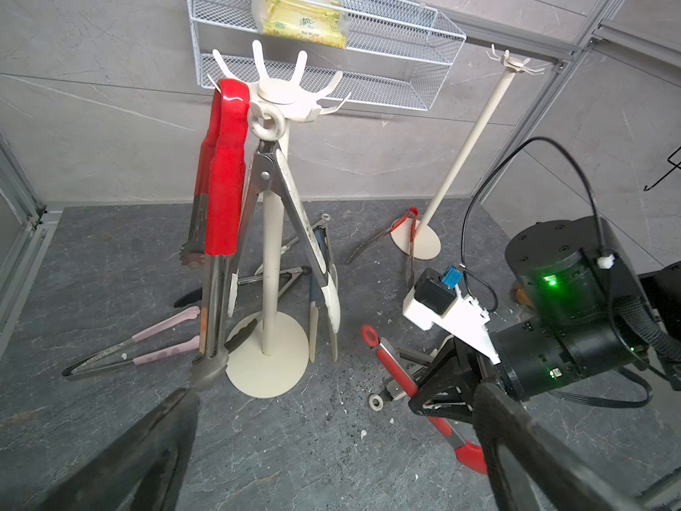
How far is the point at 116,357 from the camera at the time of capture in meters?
0.425

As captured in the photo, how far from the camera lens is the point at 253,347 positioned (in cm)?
48.0

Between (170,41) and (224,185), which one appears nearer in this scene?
(224,185)

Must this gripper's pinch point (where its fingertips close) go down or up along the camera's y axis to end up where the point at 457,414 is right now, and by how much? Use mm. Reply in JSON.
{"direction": "down", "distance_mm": 103}

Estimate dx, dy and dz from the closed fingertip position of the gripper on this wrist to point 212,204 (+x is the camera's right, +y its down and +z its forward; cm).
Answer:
(-9.0, -8.1, 10.5)

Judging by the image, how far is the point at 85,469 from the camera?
0.207 ft

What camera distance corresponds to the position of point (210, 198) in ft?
0.658

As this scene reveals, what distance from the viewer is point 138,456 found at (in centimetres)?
7.0

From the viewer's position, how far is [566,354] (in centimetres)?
24.3

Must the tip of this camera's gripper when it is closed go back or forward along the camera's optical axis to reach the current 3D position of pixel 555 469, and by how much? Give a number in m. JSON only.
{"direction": "back", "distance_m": 0.032}

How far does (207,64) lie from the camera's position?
17.83 inches

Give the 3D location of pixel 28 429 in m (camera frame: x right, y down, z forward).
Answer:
(-0.389, 0.202, 0.356)

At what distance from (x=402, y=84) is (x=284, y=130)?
1.740ft

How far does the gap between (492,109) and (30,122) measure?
810 mm

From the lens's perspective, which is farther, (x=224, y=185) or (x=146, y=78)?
(x=146, y=78)

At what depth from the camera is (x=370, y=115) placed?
66.6cm

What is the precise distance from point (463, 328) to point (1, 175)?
0.783 meters

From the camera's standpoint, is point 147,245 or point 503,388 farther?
point 147,245

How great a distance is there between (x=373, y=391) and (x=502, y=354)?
0.272 meters

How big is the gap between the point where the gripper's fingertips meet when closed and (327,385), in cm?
40.8

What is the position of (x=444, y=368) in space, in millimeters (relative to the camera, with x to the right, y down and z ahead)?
(103, 105, 291)

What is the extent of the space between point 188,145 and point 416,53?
0.477 metres

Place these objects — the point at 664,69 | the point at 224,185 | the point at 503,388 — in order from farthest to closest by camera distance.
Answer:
the point at 664,69 → the point at 503,388 → the point at 224,185

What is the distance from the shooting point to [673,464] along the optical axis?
53.6 centimetres

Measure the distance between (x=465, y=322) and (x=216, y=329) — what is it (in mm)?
233

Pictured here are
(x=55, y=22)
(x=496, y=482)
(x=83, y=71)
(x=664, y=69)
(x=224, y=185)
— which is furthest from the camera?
(x=664, y=69)

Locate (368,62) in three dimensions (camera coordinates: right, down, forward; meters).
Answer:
(0.057, -0.370, 0.573)
